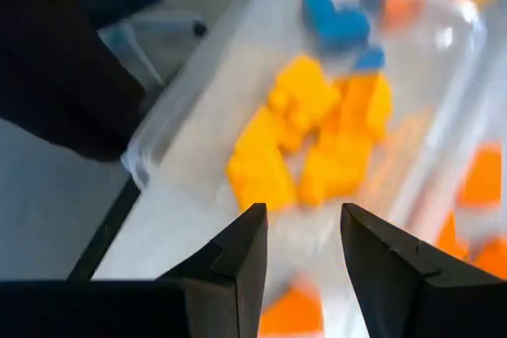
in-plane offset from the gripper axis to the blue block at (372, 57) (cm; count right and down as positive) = 11.1, -5.1
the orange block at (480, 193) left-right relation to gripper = right
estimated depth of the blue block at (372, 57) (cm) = 37.7
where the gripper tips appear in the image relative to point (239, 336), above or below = above
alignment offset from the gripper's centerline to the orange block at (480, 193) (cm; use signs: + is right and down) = 20.2, 7.9
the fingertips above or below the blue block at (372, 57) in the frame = below
